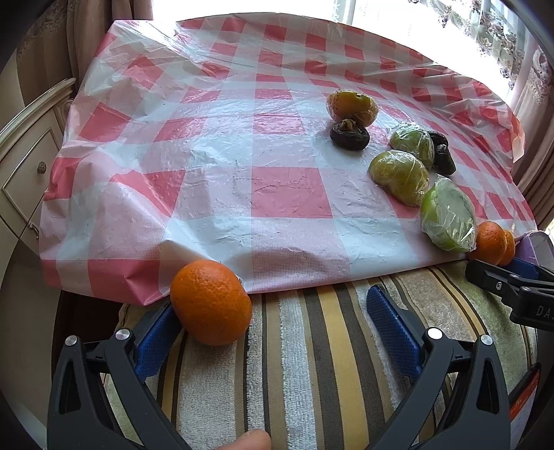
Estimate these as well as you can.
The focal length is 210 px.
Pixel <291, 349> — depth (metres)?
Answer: 0.092
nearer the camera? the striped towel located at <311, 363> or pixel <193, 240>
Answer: striped towel located at <311, 363>
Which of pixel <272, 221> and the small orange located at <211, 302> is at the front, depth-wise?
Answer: small orange located at <211, 302>
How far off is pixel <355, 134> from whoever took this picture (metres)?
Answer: 0.190
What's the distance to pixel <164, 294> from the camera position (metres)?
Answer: 0.098
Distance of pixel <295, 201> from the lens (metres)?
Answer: 0.153
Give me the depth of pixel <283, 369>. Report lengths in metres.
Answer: 0.085
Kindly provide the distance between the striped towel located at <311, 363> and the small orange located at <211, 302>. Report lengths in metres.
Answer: 0.056
